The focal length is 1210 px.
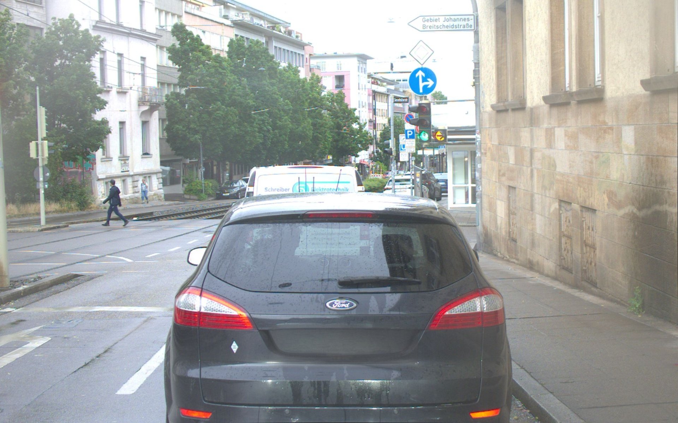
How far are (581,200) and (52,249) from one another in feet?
60.9

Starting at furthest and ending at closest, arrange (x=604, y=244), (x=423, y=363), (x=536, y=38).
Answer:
(x=536, y=38) → (x=604, y=244) → (x=423, y=363)

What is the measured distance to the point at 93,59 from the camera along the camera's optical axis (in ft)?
208

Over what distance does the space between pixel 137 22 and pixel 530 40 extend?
6047cm

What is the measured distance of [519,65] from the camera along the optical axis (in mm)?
20699

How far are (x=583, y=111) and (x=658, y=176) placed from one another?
3.81m

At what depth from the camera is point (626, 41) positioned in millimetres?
13175

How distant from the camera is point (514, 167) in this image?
21.4 metres

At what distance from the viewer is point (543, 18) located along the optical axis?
60.1 feet

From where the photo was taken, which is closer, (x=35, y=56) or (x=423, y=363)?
(x=423, y=363)

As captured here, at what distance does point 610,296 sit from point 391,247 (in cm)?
926

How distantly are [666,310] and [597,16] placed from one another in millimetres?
4655

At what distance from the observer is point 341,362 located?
5505 millimetres

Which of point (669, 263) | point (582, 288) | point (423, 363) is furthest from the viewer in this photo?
point (582, 288)

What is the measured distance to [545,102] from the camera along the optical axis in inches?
724

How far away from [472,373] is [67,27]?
60212 millimetres

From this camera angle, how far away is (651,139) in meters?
12.4

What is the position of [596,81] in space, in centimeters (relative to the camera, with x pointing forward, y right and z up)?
(1515, 326, 156)

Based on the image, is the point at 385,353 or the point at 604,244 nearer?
the point at 385,353

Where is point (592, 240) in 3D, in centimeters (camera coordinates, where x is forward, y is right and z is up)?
(1532, 324, -42)

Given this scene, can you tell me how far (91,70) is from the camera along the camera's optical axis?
207ft

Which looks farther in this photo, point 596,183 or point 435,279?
point 596,183

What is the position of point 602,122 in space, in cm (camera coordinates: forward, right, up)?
(1455, 319, 102)
